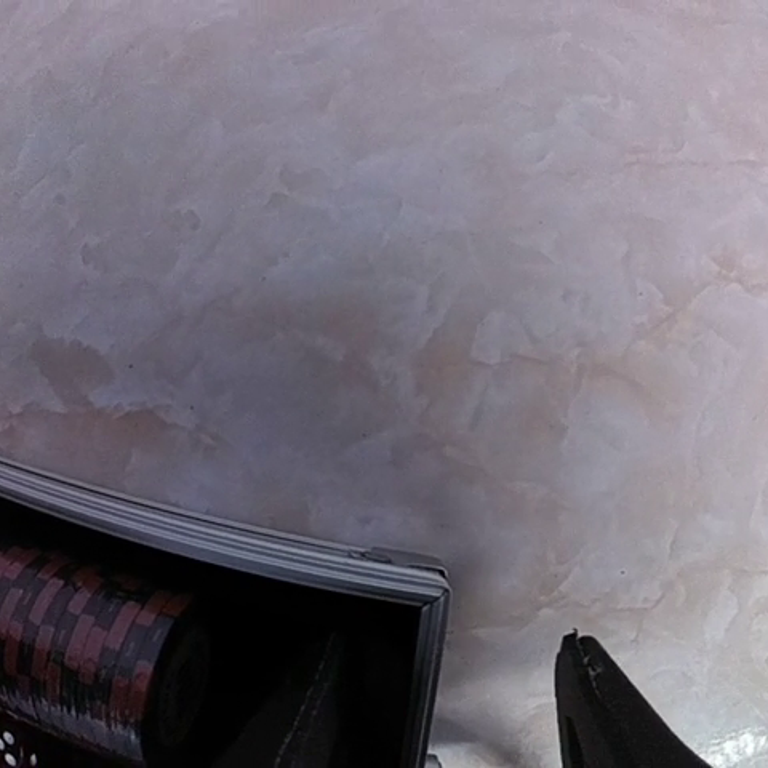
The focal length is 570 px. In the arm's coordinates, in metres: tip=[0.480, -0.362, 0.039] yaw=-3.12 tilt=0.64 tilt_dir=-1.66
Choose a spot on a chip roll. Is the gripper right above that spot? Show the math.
Chip roll: pixel (44, 640)
Spot straight below the gripper: (444, 630)
Error right in the picture ≈ -0.073 m
Error up in the picture ≈ 0.004 m
Picture right, in the arm's axes = (cos(yaw), sin(yaw)) = (cos(-3.12), sin(-3.12)) = (-1.000, -0.022)
Picture up, in the arm's axes = (-sin(yaw), cos(yaw)) = (0.022, -1.000)
Move = error right × picture right + error up × picture up = -0.073 × (-1.000, -0.022) + 0.004 × (0.022, -1.000) = (0.073, -0.002) m
Goal = tip + move = (0.480, -0.362) + (0.073, -0.002) = (0.553, -0.364) m
Distance to move = √(0.073² + (-0.002)²) = 0.073 m
Lined up (within 0.02 m)? 0.073 ≥ 0.02, so no
